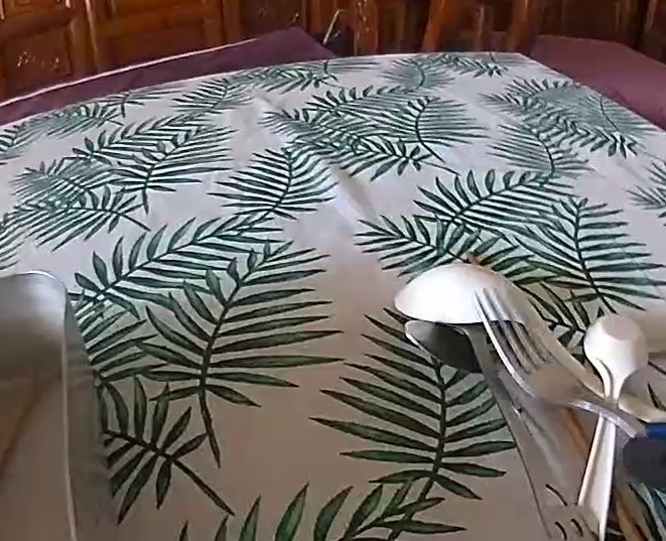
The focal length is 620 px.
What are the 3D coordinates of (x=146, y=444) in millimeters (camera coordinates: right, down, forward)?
(-73, 65, 227)

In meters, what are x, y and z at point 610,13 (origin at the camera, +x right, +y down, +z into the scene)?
(0.693, -0.713, 1.415)

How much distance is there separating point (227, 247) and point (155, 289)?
0.051 m

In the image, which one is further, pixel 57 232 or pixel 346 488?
pixel 57 232

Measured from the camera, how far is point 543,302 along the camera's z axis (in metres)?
0.300

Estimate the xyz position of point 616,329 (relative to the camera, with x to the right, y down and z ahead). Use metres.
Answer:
(0.125, 0.022, 0.254)

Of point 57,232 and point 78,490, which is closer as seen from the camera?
point 78,490

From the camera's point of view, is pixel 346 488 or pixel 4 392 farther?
pixel 4 392

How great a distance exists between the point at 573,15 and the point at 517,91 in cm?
101.2

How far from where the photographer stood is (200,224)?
36.7 centimetres

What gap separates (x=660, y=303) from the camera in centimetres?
30.4

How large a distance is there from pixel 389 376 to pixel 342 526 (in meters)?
0.076

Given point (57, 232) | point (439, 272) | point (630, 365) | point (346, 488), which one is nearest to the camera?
point (346, 488)

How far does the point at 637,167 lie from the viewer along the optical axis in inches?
18.02

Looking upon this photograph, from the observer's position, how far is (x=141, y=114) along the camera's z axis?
1.801 feet

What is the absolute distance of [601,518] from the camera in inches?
7.44

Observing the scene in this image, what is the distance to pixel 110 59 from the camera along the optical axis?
45.24 inches

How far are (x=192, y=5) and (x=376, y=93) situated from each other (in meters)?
0.774

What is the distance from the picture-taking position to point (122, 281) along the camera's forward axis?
1.051 ft

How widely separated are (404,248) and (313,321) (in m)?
0.080

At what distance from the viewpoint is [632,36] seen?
4.606ft

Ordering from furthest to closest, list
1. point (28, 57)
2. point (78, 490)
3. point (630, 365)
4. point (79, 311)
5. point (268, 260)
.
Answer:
point (28, 57), point (268, 260), point (79, 311), point (630, 365), point (78, 490)

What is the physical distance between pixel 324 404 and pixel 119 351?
102 millimetres
